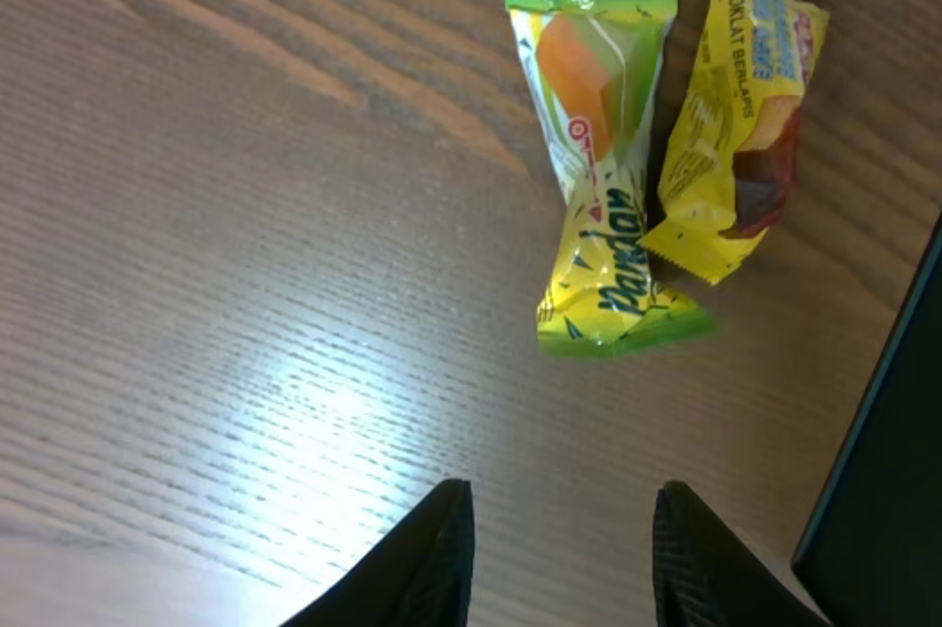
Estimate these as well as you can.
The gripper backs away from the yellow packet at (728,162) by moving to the left.
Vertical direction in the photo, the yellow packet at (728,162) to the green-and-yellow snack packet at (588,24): up.
